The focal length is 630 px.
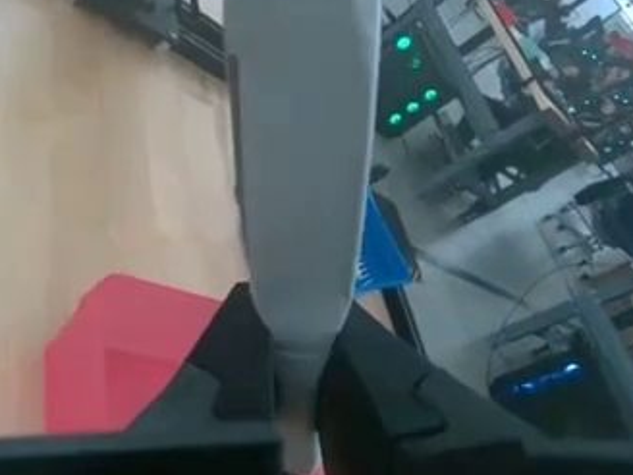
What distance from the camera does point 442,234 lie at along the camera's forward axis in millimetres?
3874

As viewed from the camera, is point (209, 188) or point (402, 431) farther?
point (209, 188)

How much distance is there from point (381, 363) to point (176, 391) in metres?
0.026

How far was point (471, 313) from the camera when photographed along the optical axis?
11.872 feet

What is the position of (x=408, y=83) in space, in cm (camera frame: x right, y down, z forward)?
(52.8, -91.2, 380.5)

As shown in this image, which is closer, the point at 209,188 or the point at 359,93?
the point at 359,93

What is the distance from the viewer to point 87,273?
41.1cm

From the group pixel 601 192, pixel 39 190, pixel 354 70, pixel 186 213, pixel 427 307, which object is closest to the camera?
pixel 354 70

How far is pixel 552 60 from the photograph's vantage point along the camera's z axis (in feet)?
13.132

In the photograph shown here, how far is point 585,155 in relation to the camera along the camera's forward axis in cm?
386.7

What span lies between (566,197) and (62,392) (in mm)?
3976

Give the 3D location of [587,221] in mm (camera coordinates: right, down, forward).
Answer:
(1544, -99, 3866)

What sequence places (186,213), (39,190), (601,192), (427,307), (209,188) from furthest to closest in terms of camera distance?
(601,192)
(427,307)
(209,188)
(186,213)
(39,190)

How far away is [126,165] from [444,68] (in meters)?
3.515

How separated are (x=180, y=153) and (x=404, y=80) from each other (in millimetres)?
3435

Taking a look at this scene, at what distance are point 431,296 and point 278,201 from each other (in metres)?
3.303

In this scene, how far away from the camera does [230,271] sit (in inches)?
21.35

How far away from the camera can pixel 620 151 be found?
12.648 feet

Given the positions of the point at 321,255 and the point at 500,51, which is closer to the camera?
the point at 321,255

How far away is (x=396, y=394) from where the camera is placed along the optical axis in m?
0.072

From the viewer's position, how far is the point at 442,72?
3.758 metres

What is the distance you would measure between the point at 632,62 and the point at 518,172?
0.869 meters

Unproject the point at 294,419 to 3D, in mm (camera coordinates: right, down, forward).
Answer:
(-3, 26, 91)
